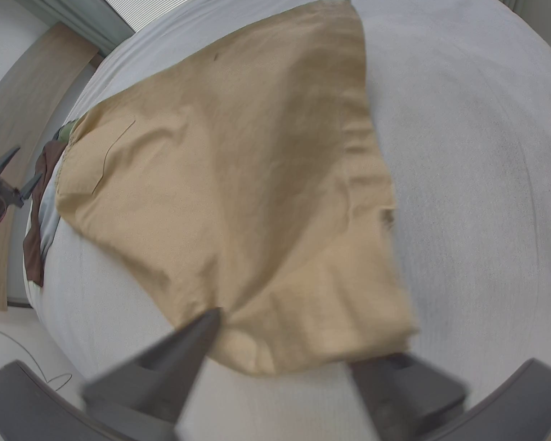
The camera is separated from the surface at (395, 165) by 3.8 in.
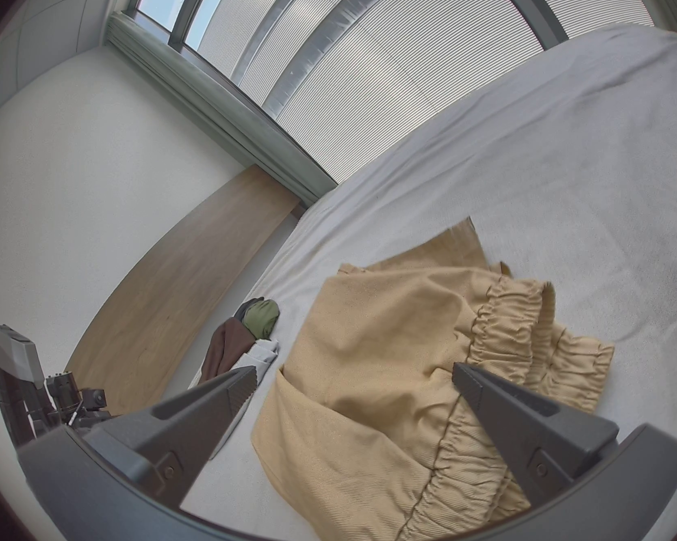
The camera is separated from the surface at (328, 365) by 6.8 in.
